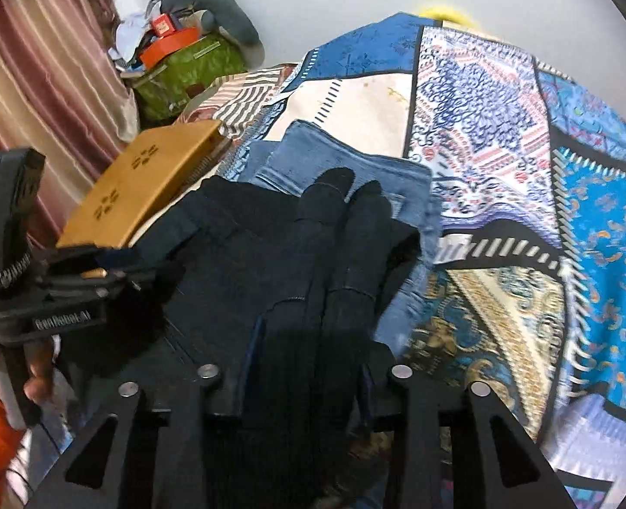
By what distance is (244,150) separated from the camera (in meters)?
0.323

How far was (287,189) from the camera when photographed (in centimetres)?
22.9

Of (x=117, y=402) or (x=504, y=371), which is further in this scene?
(x=504, y=371)

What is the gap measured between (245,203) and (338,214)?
85mm

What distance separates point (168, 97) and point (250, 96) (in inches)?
29.26

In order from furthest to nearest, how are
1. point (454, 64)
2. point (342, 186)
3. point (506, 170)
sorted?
point (454, 64) > point (506, 170) > point (342, 186)

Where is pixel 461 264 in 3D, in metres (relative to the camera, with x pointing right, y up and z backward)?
(0.104, -0.007, -0.166)

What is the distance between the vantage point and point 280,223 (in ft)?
0.538

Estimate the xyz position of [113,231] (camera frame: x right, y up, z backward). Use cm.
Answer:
(-33.8, 4.1, -36.3)

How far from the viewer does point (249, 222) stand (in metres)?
0.172

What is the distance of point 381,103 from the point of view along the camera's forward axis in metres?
0.268

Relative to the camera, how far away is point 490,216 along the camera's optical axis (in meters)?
0.171

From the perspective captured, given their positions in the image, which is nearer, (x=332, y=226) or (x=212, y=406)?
(x=212, y=406)

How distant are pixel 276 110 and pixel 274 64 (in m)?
1.125

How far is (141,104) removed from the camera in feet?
3.458

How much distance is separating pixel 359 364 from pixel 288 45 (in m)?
1.399

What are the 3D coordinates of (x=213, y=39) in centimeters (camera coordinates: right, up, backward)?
(-46.1, 104.1, -91.0)

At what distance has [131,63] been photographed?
0.868 meters

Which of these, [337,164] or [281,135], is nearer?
[337,164]

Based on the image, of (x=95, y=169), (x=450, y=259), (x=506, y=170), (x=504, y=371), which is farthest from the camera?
(x=95, y=169)

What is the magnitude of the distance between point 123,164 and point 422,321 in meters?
0.663

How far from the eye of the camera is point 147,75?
861mm

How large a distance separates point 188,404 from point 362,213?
10.8 cm
